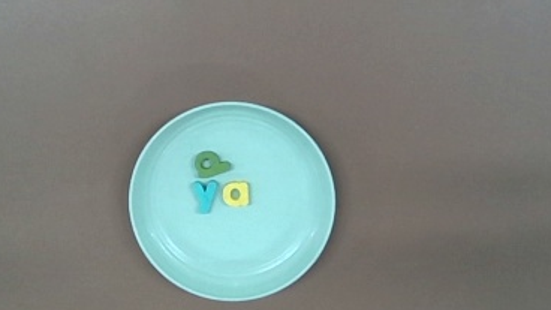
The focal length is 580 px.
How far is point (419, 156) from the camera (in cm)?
57.0
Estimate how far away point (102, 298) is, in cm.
60.6
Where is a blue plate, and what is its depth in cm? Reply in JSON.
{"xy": [232, 204], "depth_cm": 57.7}
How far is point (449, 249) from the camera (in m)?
0.58
